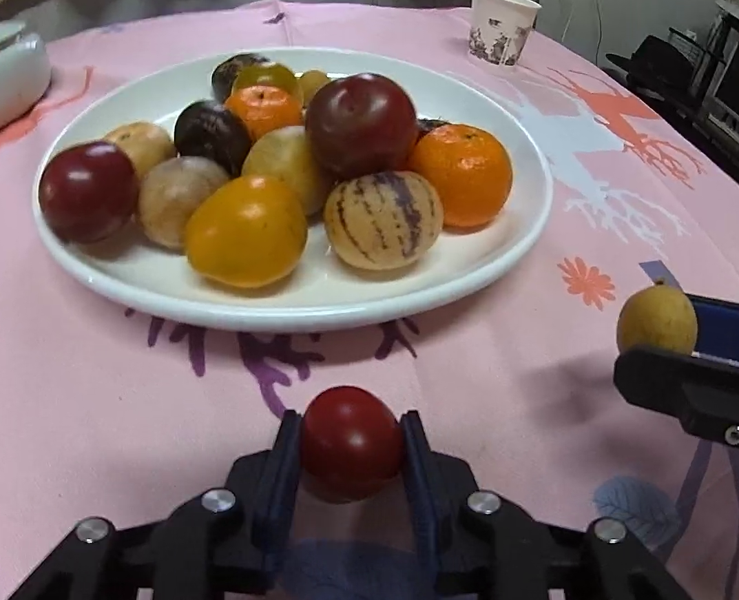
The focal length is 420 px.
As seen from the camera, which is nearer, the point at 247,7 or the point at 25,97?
the point at 25,97

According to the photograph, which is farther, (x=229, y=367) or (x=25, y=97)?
(x=25, y=97)

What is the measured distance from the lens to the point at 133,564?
61mm

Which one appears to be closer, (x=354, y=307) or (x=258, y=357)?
(x=354, y=307)

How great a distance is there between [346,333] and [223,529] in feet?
0.298

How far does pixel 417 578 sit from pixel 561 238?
18.0 centimetres

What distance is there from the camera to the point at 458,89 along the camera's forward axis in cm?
25.3

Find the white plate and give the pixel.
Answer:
[470, 262]

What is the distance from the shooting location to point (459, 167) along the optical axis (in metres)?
0.161

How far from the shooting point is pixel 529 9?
0.319 meters

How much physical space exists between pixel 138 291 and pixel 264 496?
0.069 m

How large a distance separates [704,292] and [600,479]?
161 millimetres

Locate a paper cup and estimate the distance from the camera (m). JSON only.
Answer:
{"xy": [503, 23], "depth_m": 0.333}

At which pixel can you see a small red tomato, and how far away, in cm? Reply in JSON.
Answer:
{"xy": [351, 443], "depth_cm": 10.5}

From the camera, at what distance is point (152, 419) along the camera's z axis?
12.0 cm

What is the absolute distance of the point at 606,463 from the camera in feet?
0.430

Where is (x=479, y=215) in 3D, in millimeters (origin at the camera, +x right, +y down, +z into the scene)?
(46, -36, 172)

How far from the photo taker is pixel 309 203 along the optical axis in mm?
158

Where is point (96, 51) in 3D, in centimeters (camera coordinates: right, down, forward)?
(-29.3, -27.7, 33.3)

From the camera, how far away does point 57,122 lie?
0.234m
